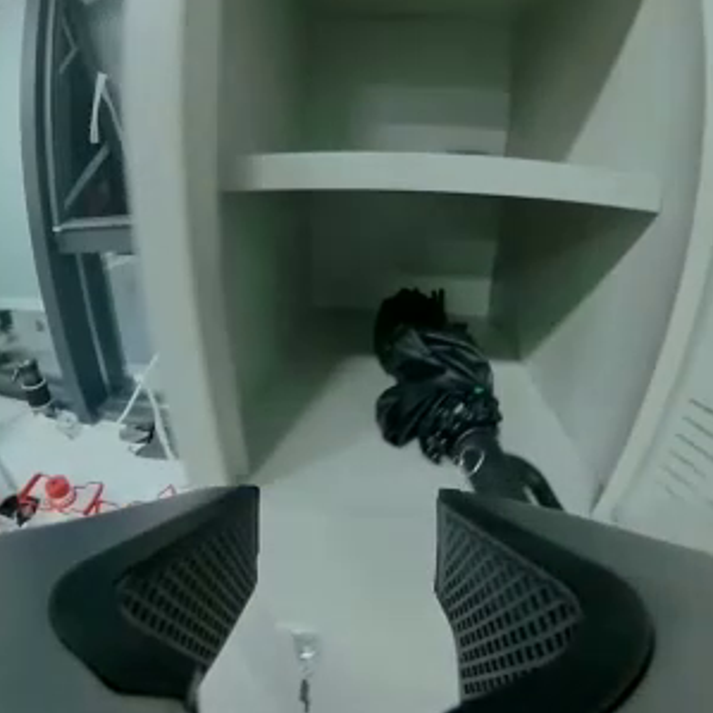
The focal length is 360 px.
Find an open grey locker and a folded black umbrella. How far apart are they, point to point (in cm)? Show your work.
Open grey locker: pixel (423, 175), depth ≈ 18.6 cm
Folded black umbrella: pixel (435, 380), depth ≈ 25.8 cm
Gap across the image ≈ 12.4 cm
Depth gap = 25.8 - 18.6 = 7.2 cm
Total distance = √(gap across the image² + depth gap²) = √(12.4² + 7.2²) = 14.3 cm
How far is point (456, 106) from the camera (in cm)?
46.2
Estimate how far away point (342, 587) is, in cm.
23.0
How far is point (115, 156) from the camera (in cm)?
108.3
